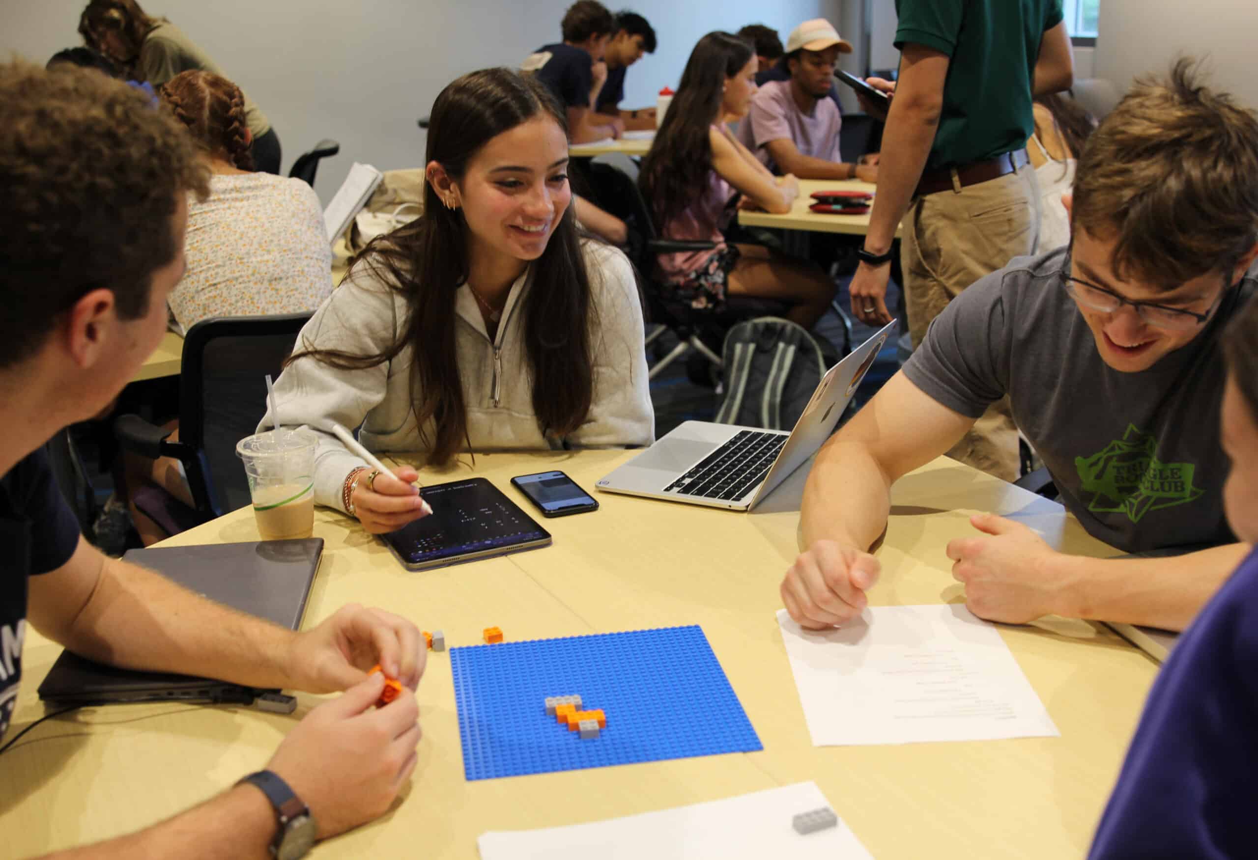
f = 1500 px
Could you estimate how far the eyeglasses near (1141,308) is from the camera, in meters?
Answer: Looks like 1.414 m.
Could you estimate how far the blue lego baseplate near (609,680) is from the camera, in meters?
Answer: Looks like 1.338 m.
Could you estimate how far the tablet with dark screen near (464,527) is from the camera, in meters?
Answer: Looks like 1.609 m.
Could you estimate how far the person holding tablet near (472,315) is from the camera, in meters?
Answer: Looks like 1.875 m.
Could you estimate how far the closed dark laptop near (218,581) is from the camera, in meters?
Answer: Looks like 1.485 m.
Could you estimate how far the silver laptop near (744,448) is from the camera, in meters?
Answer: Looks like 1.849 m.
